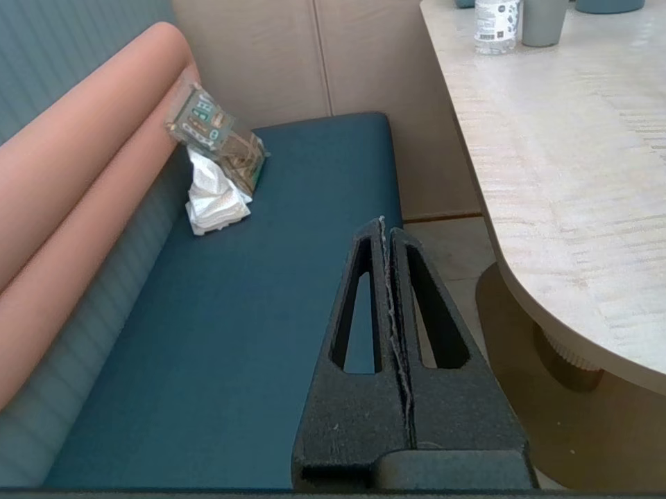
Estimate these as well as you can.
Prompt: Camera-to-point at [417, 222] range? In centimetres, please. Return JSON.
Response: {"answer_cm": 173.7}

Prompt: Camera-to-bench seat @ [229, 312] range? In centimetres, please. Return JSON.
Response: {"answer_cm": 85.5}

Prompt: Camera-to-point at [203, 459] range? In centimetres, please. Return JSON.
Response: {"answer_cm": 63.4}

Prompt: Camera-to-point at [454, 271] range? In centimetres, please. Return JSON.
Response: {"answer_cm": 148.2}

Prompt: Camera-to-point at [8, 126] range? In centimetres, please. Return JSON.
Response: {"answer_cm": 65.8}

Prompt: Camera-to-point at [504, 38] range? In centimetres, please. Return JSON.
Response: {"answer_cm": 76.7}

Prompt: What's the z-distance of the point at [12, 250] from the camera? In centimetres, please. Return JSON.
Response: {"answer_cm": 60.2}

